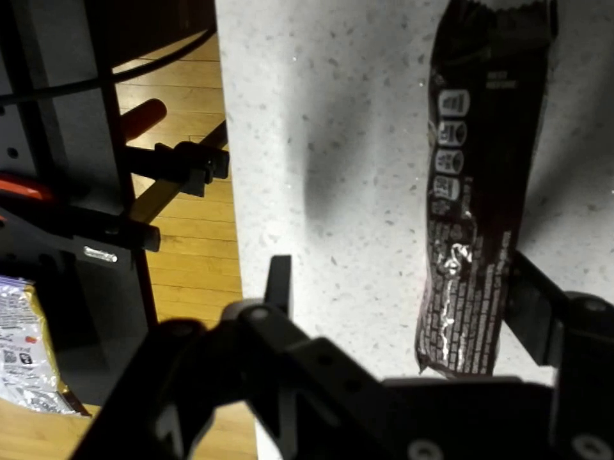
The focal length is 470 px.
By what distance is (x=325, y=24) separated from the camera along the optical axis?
0.478 feet

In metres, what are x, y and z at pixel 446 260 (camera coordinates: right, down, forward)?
(0.045, 0.010, 0.152)

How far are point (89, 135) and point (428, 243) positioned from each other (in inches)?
8.32

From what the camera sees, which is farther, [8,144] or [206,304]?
[206,304]

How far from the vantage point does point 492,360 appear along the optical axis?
0.17 meters

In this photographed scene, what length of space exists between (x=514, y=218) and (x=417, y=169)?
0.04 metres

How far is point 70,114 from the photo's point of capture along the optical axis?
265 millimetres

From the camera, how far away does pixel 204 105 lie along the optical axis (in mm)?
1060

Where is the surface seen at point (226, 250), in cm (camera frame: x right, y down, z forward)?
(-21.9, 5.7, 127.4)

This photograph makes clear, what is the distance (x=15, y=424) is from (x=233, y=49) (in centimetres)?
225.9

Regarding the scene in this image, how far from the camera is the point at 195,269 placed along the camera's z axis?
132.1 centimetres

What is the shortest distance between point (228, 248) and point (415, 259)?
1115mm

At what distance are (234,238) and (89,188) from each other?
964 millimetres

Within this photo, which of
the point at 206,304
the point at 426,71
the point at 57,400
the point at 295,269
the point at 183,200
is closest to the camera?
the point at 426,71

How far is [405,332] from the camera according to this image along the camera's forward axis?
8.03 inches

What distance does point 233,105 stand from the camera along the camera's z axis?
0.16 meters

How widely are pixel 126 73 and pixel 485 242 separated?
21.7 centimetres

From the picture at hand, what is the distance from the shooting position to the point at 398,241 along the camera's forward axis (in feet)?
0.59

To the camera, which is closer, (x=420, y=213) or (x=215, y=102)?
(x=420, y=213)

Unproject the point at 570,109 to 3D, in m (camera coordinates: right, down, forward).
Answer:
(0.083, -0.038, 0.147)

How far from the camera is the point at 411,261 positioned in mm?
185

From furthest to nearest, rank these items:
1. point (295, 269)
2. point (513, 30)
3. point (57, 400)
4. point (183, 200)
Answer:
1. point (183, 200)
2. point (57, 400)
3. point (295, 269)
4. point (513, 30)

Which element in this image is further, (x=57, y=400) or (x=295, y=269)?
(x=57, y=400)
